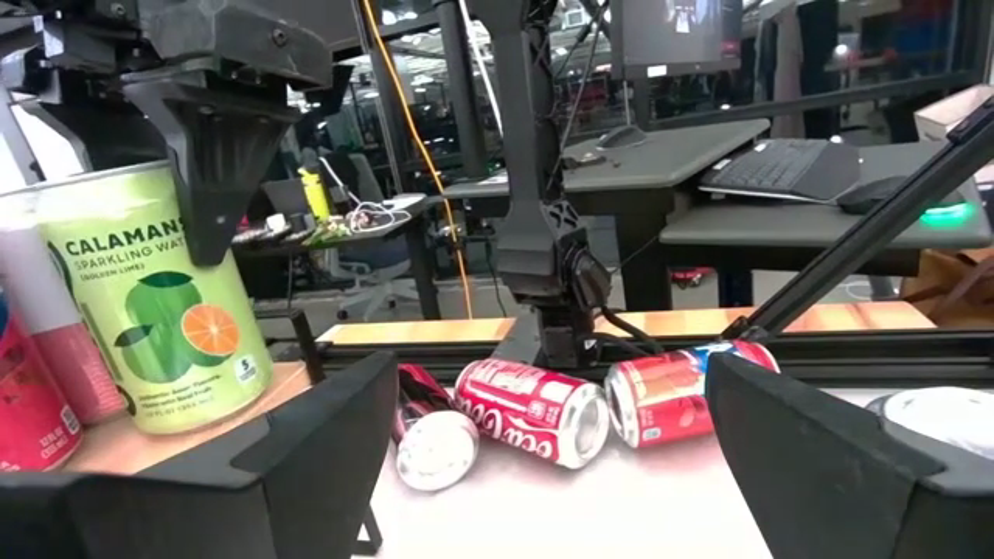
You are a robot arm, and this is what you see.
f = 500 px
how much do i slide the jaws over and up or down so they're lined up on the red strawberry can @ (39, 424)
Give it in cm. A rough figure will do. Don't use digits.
Left: twenty-one centimetres, down: eight centimetres.

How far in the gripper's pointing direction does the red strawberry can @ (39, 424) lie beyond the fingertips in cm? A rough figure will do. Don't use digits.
Eight centimetres.

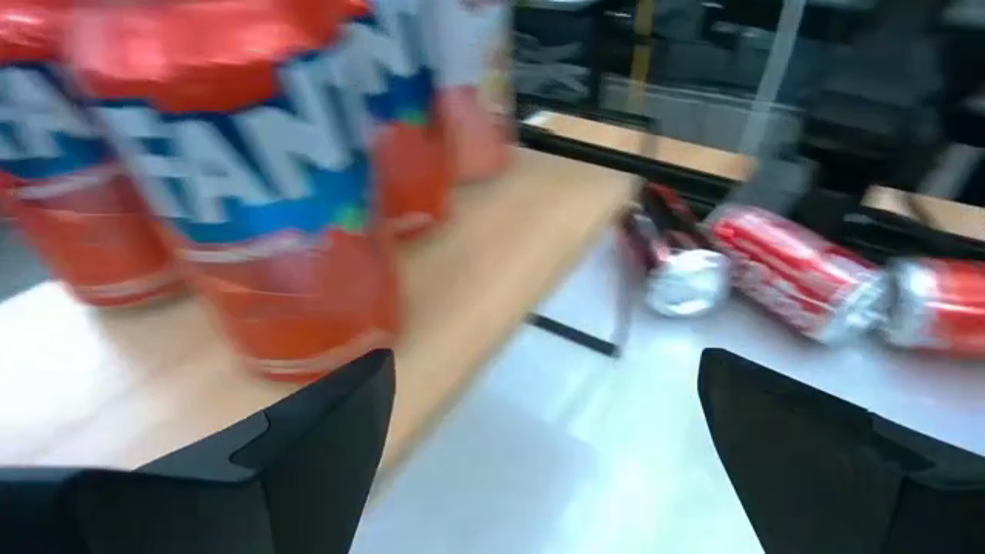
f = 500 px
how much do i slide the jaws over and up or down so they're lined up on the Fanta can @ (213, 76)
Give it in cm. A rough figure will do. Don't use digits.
Left: seven centimetres, up: six centimetres.

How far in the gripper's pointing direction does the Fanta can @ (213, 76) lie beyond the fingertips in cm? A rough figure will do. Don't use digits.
Two centimetres.

